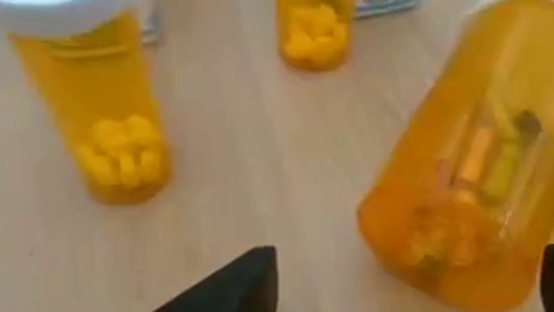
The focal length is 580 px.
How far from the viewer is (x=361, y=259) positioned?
0.136 m

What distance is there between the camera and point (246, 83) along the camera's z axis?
6.67 inches

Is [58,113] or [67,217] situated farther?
[67,217]

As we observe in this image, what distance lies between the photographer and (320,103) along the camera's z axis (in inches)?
6.47

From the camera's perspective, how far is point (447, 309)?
0.128 m

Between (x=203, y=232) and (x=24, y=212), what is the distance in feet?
0.140

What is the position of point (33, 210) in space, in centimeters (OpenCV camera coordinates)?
(-5.7, 1.3, 14.6)

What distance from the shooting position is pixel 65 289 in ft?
0.440

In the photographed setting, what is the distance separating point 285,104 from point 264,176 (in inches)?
0.98

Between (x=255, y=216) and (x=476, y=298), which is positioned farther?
(x=255, y=216)

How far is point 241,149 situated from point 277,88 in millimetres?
23

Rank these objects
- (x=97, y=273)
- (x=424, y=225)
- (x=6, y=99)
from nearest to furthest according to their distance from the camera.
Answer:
(x=424, y=225) < (x=97, y=273) < (x=6, y=99)

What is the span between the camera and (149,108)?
13.3 cm

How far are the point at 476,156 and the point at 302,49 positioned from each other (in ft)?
0.233

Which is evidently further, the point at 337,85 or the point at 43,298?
the point at 337,85

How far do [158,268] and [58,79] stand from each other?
0.156ft

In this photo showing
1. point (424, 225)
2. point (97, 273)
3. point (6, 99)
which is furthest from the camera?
point (6, 99)

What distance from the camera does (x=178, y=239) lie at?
0.461 ft

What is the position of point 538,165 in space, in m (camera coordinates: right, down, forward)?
(0.053, 0.002, 0.111)

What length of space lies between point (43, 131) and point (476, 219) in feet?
0.370

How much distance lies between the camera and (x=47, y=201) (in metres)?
0.148

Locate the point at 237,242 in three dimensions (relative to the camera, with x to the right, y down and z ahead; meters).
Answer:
(-0.009, 0.021, 0.140)

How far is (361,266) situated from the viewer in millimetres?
135
